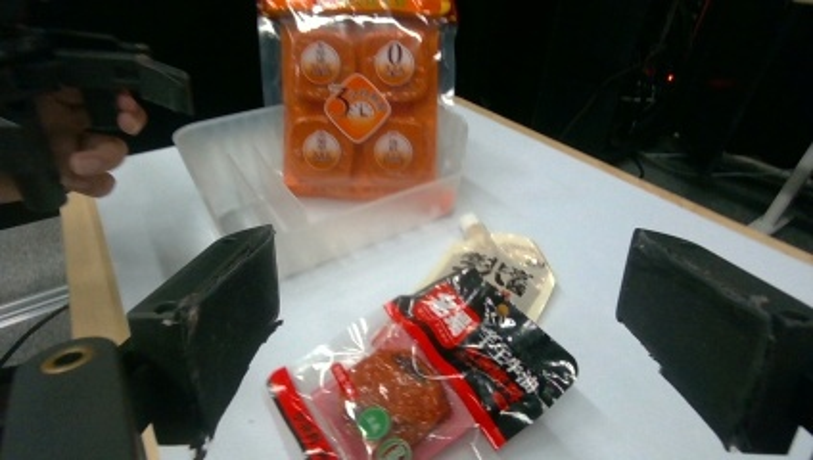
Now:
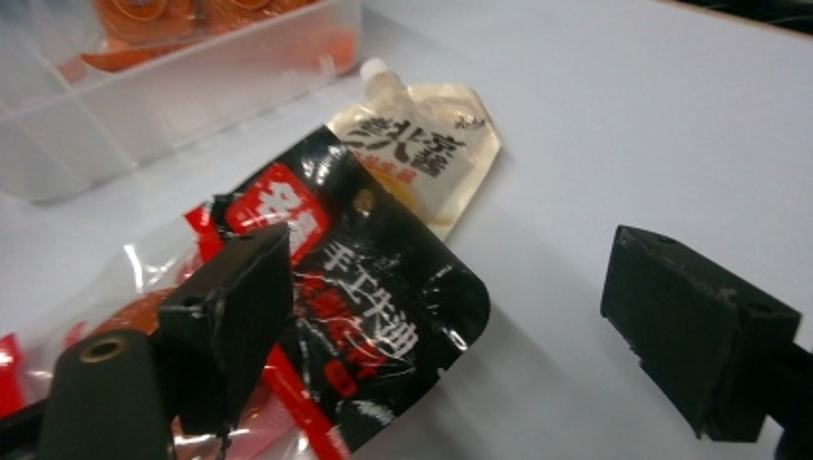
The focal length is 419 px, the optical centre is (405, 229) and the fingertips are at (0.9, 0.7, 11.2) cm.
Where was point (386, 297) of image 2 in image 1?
[517, 362]
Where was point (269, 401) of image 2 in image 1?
[461, 410]
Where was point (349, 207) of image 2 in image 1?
[491, 312]
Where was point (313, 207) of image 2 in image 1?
[466, 310]
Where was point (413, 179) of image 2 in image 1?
[508, 296]
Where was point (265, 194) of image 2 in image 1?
[435, 299]
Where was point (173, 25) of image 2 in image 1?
[337, 174]
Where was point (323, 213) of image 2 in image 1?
[474, 314]
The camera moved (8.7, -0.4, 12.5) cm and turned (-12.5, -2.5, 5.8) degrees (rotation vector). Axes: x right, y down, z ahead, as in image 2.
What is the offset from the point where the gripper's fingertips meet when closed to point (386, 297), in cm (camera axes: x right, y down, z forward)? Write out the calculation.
Match in image 1: (517, 362)
Lens distortion: small
Without the rotation = (517, 362) rotated by (12.5, 2.5, -5.8) degrees = (540, 255)
Shift in x = 540 - 386 = 154 px
Pixels from centre = 540 - 405 = 135 px
Depth = (focal length * move right - pixels from centre * move ahead) / shift = (419 * 8.7 - 135 * 12.5) / 154 = (3645.3 - 1687.5) / 154 = 1957.8 / 154 = 12.7 cm
Right of the camera = (x - centre x) * depth / focal length = (386 - 405) * 12.7 / 419 = -0.6 cm
Down from the camera = (y - centre y) * depth / focal length = (297 - 229) * 12.7 / 419 = 2.1 cm
Offset = (right, down, depth) - fingertips = (-0.6, 2.1, 12.7) - (0.9, 0.7, 11.2) = (-1.5, 1.4, 1.5) cm
Between the fingers? maybe
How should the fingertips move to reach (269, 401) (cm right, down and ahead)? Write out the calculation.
Match in image 1: (461, 410)
Lens distortion: small
Without the rotation = (461, 410) rotated by (12.5, 2.5, -5.8) degrees = (488, 304)
Shift in x = 488 - 269 = 219 px
Pixels from centre = 488 - 405 = 83 px
Depth = (focal length * move right - pixels from centre * move ahead) / shift = (419 * 8.7 - 83 * 12.5) / 219 = (3645.3 - 1037.5) / 219 = 2607.8 / 219 = 11.9 cm
Right of the camera = (x - centre x) * depth / focal length = (269 - 405) * 11.9 / 419 = -3.9 cm
Down from the camera = (y - centre y) * depth / focal length = (401 - 229) * 11.9 / 419 = 4.9 cm
Offset = (right, down, depth) - fingertips = (-3.9, 4.9, 11.9) - (0.9, 0.7, 11.2) = (-4.8, 4.2, 0.7) cm
Between the fingers? no
